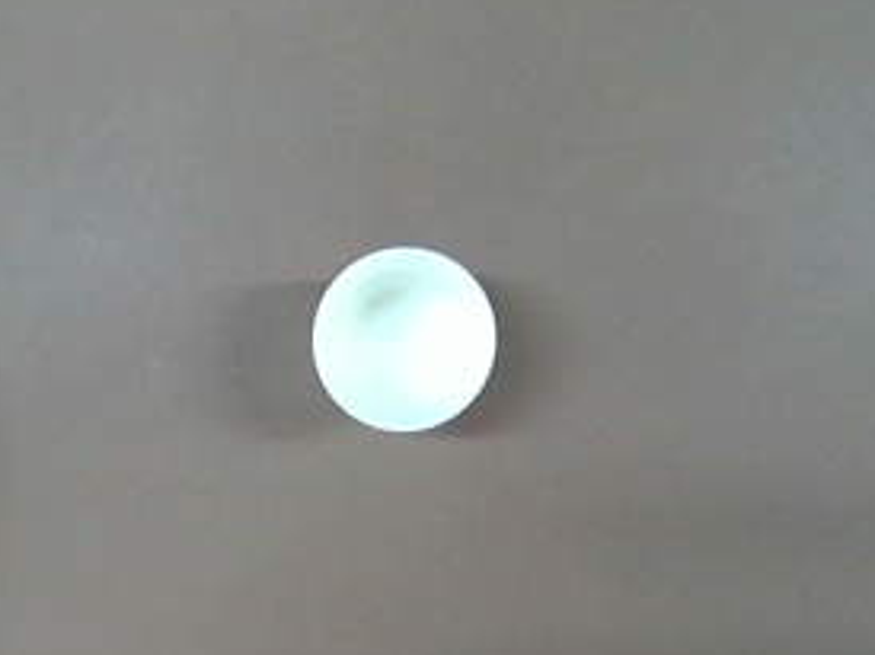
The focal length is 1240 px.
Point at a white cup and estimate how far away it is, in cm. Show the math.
Pixel: (403, 321)
Endpoints: (314, 338), (496, 338)
Span in pixels = 496 − 314 = 182 px
True span ≈ 7.6 cm
Depth = focal length × true span ÷ span in pixels = 1240 × 7.6 ÷ 182 = 51.8 cm
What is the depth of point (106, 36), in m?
0.59
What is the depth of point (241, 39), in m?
0.59
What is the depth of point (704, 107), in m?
0.58
